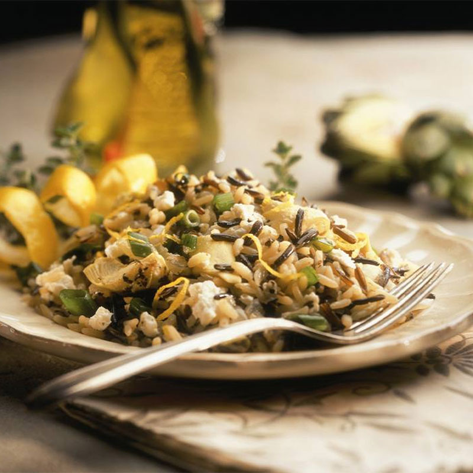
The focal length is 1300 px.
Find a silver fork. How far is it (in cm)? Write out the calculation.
Position in the image: (236, 330)
Edge pixels: (29, 395), (449, 271)
Size in the image = sqrt((449 - 29)^2 + (395 - 271)^2) = 438 px
Actual size: about 16.6 cm
Depth = focal length * actual size / size in the image = 1300 * 16.6 / 438 = 49.3 cm
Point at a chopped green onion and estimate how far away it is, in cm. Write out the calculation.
Position in the image: (311, 321)
Edge pixels: (286, 317), (329, 326)
Size in the image = sqrt((329 - 286)^2 + (326 - 317)^2) = 44 px
Actual size: about 1.8 cm
Depth = focal length * actual size / size in the image = 1300 * 1.8 / 44 = 53.2 cm
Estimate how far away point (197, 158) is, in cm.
88.2
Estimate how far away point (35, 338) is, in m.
0.519
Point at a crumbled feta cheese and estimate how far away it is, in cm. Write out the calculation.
Position in the image: (203, 301)
Edge pixels: (203, 282), (204, 325)
Size in the image = sqrt((204 - 203)^2 + (325 - 282)^2) = 43 px
Actual size: about 1.7 cm
Depth = focal length * actual size / size in the image = 1300 * 1.7 / 43 = 51.4 cm
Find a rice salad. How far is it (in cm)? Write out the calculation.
Position in the image: (212, 264)
Edge pixels: (26, 282), (407, 261)
Size in the image = sqrt((407 - 26)^2 + (282 - 261)^2) = 382 px
Actual size: about 16.3 cm
Depth = focal length * actual size / size in the image = 1300 * 16.3 / 382 = 55.5 cm
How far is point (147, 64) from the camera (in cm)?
84.6
